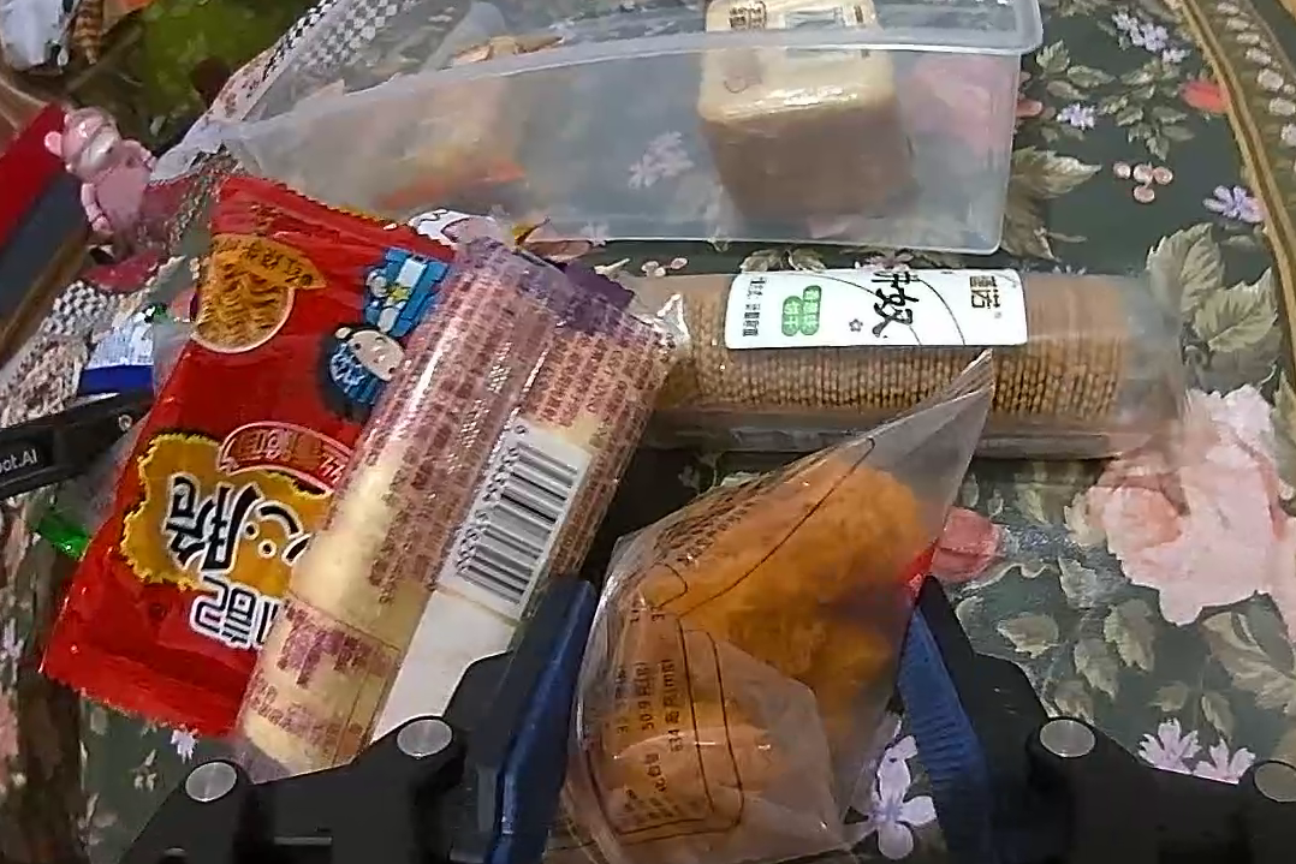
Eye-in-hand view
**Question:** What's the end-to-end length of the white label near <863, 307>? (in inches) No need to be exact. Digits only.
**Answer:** 2

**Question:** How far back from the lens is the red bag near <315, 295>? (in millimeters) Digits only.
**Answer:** 127

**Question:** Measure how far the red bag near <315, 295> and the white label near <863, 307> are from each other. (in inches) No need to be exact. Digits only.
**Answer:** 4

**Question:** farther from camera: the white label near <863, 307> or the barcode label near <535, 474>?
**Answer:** white label

